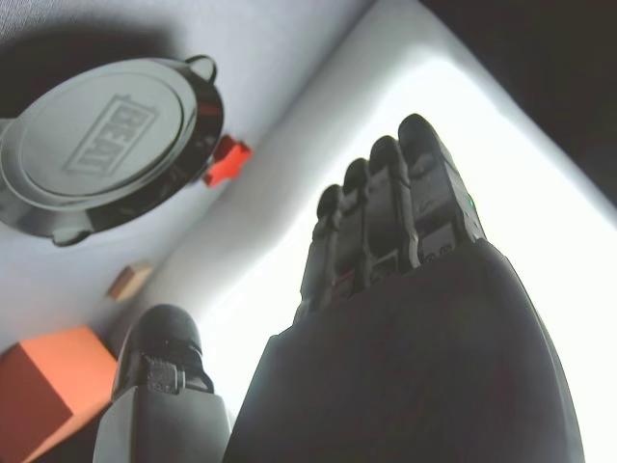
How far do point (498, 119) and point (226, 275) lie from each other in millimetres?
397

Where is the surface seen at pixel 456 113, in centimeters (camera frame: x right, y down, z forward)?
(14.3, -15.0, 35.9)

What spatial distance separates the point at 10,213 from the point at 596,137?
1.785 ft

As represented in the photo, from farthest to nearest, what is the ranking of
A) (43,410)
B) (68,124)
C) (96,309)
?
(96,309) > (43,410) > (68,124)

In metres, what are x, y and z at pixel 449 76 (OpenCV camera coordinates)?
(0.132, -0.187, 0.350)

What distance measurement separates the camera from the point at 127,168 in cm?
25.0

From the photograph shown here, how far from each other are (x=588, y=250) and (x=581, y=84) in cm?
19.3

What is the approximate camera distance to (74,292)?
34.0 centimetres

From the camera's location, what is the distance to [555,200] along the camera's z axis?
36.7 centimetres

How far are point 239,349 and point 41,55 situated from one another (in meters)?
0.42

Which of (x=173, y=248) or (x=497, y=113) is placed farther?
(x=173, y=248)

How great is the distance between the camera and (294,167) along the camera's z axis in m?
0.40

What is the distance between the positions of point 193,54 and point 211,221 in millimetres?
247

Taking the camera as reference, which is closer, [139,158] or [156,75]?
[156,75]

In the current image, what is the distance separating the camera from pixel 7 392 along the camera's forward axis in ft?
1.10

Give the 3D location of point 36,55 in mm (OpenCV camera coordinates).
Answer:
(-138, -90, 144)

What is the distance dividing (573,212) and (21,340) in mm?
633

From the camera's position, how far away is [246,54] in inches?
9.87

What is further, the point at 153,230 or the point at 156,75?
the point at 153,230

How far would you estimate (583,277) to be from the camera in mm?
383

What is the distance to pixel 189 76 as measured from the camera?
209 millimetres

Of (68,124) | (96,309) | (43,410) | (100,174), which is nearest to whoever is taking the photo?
(68,124)

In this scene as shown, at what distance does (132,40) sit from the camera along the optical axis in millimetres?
175
